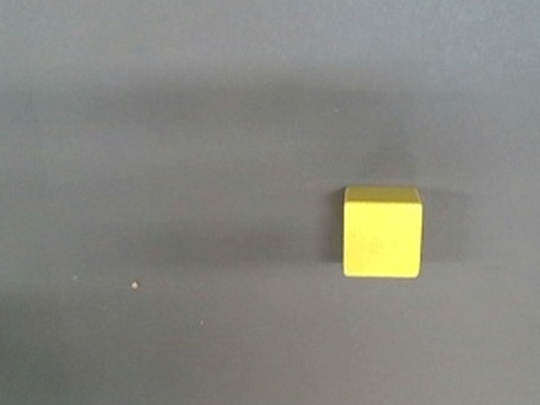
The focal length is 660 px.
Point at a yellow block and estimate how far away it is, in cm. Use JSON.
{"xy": [382, 216], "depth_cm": 41.3}
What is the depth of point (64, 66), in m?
0.439
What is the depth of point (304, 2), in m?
0.424
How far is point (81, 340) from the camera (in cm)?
49.6
